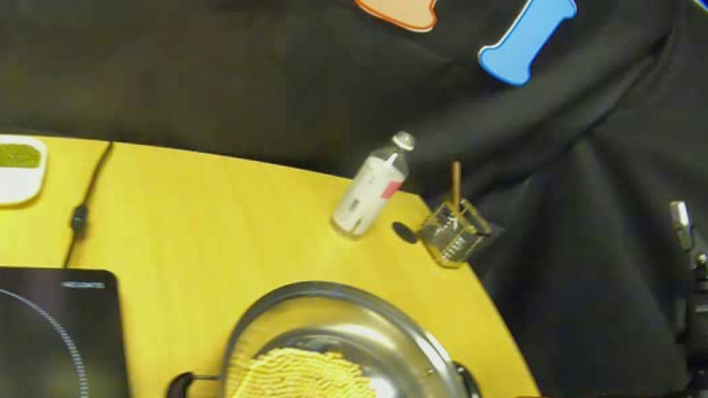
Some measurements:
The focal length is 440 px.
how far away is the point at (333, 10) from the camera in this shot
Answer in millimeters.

From the lens, the point at (333, 10) is about 540 millimeters away.

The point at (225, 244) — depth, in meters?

The estimated depth of the point at (225, 244) from the camera is 0.485 meters.

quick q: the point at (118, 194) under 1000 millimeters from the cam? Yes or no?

Yes

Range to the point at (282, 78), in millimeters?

From the lens, the point at (282, 78) is about 584 millimeters away.

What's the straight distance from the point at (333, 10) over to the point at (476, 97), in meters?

Straight-line distance, the point at (333, 10) to the point at (476, 97): 0.331 meters.

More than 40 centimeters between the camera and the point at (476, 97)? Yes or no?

Yes

